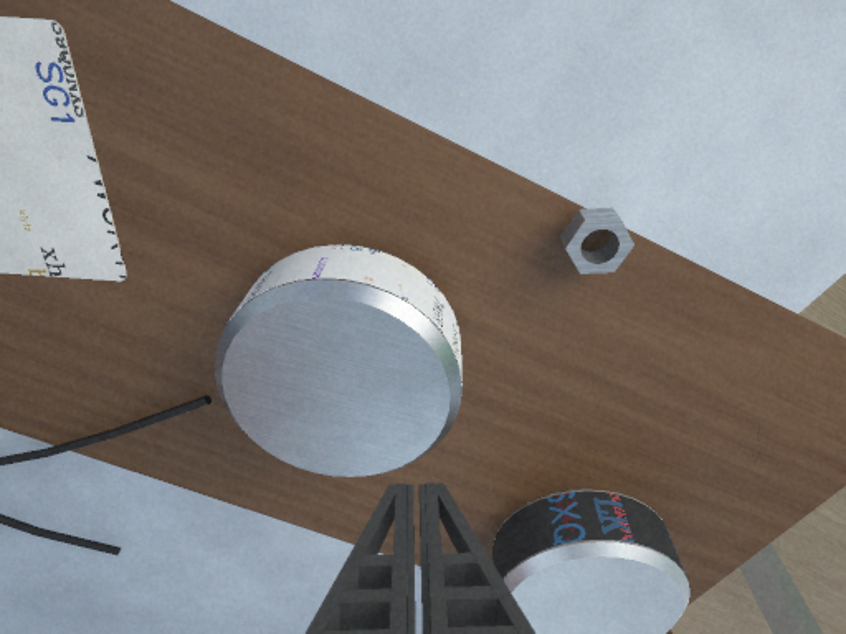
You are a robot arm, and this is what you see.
how far the card from gripper fingers
Answer in inches. Answer in a sentence.

The card is 6.5 in away.

The can seen at x=592, y=565 is on the left or the right of the end effector? Tell me briefly.

Right, that's it.

How far in front of the tool tip does the nut sit along the gripper's pointing direction, ignoring sideways offset? Answer in inches. Tell me briefly.

About 3.4 in.

fingers -> the spot at x=336, y=329: lateral, vertical, depth? Answer in inches. Tell me briefly.

About 1.0 in left, 0.5 in up and 2.6 in forward.

In the wrist view, how should the gripper be shifted to sit in line with the nut? Answer in inches. Tell me briefly.

2.6 in right and 1.2 in up.

